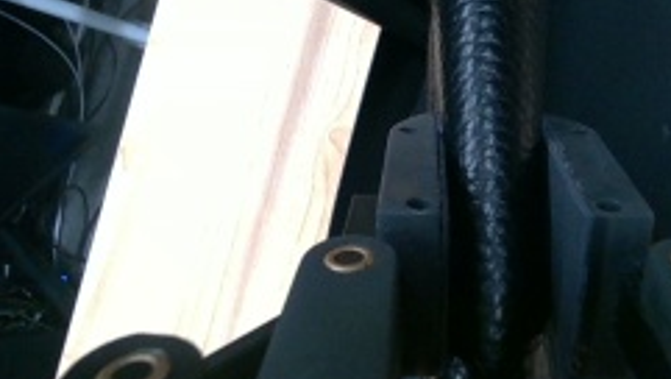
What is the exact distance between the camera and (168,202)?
1.131ft

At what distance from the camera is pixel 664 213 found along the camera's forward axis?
16.5 centimetres

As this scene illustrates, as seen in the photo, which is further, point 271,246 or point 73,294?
point 73,294

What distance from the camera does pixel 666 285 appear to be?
2.46 inches

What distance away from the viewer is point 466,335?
8.7cm

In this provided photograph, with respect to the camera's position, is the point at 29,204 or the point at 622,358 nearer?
the point at 622,358

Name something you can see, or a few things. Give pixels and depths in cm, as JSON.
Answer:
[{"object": "black woven-textured rod", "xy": [485, 6], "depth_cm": 9.2}]

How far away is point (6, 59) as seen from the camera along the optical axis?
160.9cm

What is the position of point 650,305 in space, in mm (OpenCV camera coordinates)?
(35, 13, 65)

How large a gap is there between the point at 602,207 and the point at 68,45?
5.757 ft

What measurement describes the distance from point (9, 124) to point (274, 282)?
125.2 cm

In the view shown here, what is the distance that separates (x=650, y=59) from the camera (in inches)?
6.82

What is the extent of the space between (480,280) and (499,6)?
4.3 cm

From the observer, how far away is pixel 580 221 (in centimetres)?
7.4

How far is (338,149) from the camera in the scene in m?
0.264

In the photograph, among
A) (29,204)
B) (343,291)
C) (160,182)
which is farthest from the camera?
(29,204)

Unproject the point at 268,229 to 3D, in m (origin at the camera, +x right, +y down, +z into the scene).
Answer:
(-0.029, 0.018, 0.288)

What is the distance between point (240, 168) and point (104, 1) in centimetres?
143.4
